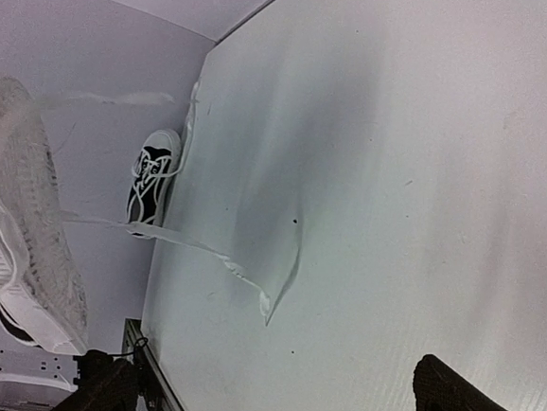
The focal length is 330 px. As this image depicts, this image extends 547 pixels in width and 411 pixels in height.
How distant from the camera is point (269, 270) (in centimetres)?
33.6

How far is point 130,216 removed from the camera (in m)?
0.648

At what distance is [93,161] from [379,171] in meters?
0.647

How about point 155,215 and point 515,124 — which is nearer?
point 515,124

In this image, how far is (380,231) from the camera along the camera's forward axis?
231mm

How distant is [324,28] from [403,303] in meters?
0.319

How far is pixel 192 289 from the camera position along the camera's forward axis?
1.606ft

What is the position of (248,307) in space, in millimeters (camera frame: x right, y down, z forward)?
(-28, 113, 351)

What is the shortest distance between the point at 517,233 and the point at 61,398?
3.222 feet

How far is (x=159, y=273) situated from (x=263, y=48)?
0.483m

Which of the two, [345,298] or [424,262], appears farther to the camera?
[345,298]

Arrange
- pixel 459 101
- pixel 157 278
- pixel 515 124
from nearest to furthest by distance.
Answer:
pixel 515 124, pixel 459 101, pixel 157 278

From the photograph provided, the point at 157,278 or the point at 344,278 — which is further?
the point at 157,278

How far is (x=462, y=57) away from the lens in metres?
0.196

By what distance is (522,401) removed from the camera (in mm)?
117

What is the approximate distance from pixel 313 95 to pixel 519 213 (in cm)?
24.6

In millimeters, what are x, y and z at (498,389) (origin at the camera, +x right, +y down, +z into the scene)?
(125, 102, 131)

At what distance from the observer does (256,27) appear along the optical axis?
52.8 centimetres

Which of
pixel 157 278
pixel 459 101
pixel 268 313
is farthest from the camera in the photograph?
pixel 157 278

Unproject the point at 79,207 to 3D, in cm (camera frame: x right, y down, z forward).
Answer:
(-43.7, 0.3, 65.0)

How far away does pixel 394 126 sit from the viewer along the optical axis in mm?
241

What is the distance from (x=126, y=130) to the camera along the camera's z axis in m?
0.696

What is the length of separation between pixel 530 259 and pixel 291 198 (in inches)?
9.14
